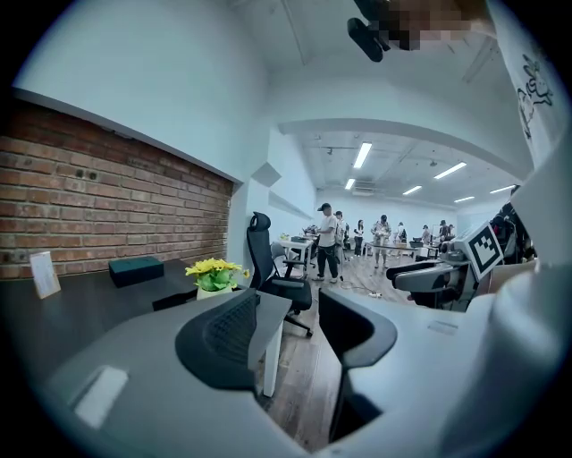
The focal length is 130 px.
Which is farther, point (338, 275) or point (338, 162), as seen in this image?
point (338, 162)

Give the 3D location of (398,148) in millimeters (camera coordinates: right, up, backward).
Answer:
(2603, 1869, -2409)

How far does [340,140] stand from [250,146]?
95.60 inches

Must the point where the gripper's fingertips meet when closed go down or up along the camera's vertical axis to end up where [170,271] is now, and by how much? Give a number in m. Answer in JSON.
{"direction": "down", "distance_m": 0.184}

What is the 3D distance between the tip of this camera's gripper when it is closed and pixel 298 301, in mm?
1026

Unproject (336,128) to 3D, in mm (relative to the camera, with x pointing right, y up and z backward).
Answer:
(492, 1009, -1163)

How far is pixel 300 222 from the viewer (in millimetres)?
4161

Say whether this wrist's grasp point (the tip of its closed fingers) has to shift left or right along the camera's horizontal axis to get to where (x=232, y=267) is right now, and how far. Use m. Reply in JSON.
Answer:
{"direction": "left", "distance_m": 0.190}

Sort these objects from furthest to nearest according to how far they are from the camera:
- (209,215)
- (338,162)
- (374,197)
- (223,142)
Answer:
(374,197), (338,162), (209,215), (223,142)

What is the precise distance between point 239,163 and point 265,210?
1.944ft

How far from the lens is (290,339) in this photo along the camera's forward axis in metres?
1.07

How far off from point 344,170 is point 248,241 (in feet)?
13.83

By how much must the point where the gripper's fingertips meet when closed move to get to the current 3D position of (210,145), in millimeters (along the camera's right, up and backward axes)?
(-536, 605, -649)

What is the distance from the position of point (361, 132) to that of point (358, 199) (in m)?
2.99

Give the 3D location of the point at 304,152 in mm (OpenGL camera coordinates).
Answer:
(418, 1961, -3294)

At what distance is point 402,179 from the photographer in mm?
3904

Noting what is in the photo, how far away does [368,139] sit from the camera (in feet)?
7.95

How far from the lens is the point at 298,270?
1664mm

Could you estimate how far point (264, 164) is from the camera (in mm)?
1139

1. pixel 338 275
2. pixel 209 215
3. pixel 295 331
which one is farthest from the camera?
pixel 338 275

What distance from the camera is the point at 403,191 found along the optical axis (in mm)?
4245

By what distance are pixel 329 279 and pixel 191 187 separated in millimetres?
2704

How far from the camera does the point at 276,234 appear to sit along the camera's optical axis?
238.8cm

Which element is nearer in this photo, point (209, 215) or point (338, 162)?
point (209, 215)

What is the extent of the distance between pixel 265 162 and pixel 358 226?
4.26 meters

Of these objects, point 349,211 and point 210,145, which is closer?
point 210,145

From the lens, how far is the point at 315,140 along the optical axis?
275.4 cm
